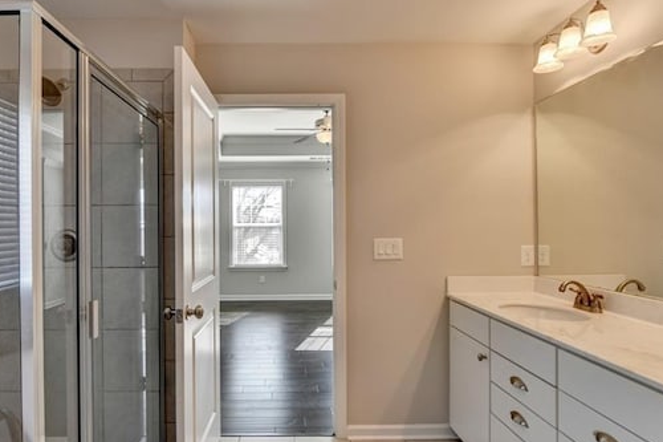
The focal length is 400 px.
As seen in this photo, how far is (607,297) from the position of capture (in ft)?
6.65

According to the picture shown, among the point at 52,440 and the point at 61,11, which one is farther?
the point at 61,11

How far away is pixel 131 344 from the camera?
1.89 meters

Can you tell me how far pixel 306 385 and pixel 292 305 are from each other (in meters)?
3.48

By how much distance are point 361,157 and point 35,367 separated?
6.41 ft

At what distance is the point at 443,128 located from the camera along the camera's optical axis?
2.58 metres

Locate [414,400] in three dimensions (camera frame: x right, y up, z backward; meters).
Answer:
(0.52, -1.13, -2.50)

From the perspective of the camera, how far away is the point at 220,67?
248cm

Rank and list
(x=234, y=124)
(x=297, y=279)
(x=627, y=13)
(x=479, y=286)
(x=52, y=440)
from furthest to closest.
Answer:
(x=297, y=279) → (x=234, y=124) → (x=479, y=286) → (x=627, y=13) → (x=52, y=440)

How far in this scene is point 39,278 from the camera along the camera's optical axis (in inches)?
43.7

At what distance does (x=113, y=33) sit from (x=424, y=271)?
2.27 meters

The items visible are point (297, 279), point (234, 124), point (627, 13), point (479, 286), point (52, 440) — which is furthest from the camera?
point (297, 279)

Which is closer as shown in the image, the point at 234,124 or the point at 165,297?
the point at 165,297

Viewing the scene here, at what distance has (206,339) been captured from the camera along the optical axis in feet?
6.64

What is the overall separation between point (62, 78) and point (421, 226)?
1977 millimetres

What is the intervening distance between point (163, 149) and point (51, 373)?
134 cm

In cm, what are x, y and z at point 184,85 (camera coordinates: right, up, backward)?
(-62, 56, -167)

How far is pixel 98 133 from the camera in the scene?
162 centimetres

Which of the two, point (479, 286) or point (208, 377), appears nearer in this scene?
point (208, 377)

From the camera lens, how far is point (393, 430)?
97.3 inches

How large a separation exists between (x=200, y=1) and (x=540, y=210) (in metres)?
2.28

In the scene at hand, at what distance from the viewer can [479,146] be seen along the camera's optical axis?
2588 millimetres

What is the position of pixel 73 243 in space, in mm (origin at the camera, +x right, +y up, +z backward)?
(-942, -83, -1403)
